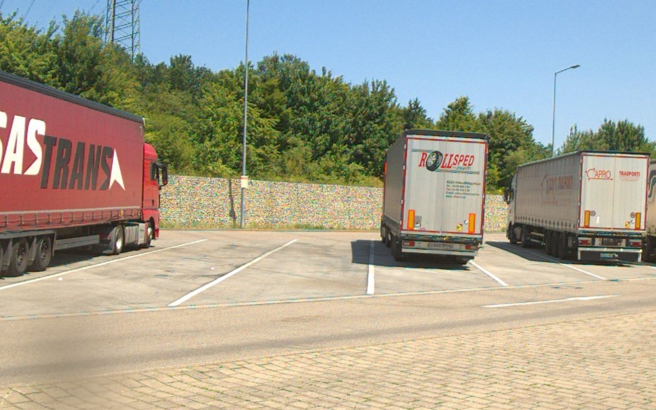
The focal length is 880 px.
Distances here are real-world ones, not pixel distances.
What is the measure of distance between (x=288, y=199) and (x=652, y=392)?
1749 inches

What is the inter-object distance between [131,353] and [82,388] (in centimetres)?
267

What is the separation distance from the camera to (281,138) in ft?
183

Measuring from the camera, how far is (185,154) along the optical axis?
4939cm

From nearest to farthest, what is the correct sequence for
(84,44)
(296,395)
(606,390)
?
(296,395), (606,390), (84,44)

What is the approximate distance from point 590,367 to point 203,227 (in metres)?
38.8

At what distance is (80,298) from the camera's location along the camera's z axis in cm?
1613

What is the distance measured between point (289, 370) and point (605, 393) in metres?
2.82

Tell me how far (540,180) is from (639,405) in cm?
3286

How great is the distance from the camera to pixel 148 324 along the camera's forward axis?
497 inches

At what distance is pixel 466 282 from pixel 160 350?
44.7 ft

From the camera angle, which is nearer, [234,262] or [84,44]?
[234,262]

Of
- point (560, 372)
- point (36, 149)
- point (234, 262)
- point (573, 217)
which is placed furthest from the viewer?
point (573, 217)

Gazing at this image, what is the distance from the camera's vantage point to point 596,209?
31.5 meters

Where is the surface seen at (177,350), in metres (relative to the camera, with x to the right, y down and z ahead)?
(-1.71, 1.58, 10.11)

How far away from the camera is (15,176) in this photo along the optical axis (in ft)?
61.3

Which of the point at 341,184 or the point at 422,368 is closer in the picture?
the point at 422,368

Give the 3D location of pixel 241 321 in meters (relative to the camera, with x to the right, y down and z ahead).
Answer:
(-1.31, 1.68, 13.40)

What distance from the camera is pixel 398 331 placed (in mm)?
11910

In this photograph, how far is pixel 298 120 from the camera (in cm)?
5661

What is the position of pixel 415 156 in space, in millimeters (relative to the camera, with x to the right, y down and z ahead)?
(2667, -1392, 26500)

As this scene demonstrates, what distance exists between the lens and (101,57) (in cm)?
4682
